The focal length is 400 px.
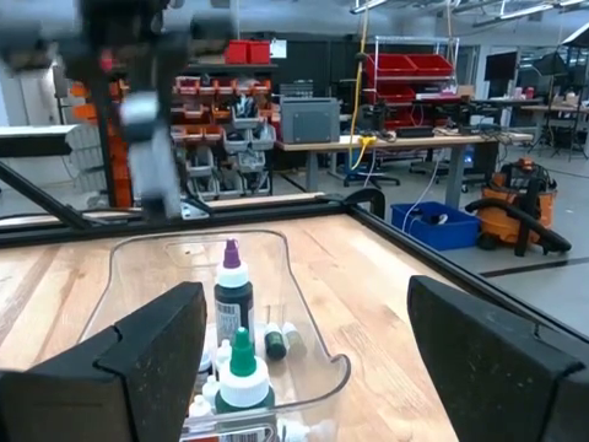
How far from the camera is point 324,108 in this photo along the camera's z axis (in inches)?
91.55

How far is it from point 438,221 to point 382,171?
1.46 metres

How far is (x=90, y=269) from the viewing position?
0.58 metres

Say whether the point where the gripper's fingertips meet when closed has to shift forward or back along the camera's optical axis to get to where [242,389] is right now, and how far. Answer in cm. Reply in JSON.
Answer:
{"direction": "forward", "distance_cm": 9.9}

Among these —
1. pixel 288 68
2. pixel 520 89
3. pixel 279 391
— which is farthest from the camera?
pixel 520 89

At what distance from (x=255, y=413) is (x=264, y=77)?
2302 millimetres

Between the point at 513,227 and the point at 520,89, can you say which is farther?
the point at 520,89

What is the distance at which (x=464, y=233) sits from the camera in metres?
2.73

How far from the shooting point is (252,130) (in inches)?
91.67

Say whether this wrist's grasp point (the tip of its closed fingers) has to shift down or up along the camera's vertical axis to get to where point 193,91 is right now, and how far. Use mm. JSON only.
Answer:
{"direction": "up", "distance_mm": 742}

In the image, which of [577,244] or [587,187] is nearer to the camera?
[577,244]

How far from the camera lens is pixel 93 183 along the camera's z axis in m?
2.61

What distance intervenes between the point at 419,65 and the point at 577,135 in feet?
9.13

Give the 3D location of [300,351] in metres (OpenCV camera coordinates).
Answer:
(0.005, 0.129, 0.392)

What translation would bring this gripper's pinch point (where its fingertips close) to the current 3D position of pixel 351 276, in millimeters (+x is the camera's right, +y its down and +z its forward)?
(74, 58, 446)

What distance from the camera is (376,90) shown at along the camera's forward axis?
3.17 meters

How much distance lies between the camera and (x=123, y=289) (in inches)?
19.64

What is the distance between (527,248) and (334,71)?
224.3cm

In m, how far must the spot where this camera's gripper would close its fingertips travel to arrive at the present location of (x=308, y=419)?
0.24

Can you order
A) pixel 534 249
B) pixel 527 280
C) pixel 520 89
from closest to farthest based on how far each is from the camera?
pixel 527 280, pixel 534 249, pixel 520 89

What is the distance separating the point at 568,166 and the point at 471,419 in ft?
19.33

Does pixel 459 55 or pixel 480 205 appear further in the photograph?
pixel 459 55

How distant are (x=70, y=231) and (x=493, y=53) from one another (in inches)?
204.97

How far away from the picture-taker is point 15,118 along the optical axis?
4230 mm

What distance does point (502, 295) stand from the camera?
0.47m

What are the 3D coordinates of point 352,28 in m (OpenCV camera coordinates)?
(0.620, -2.071, 4.313)

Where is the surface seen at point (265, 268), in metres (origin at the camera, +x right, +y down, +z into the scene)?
(-0.042, 0.067, 0.563)
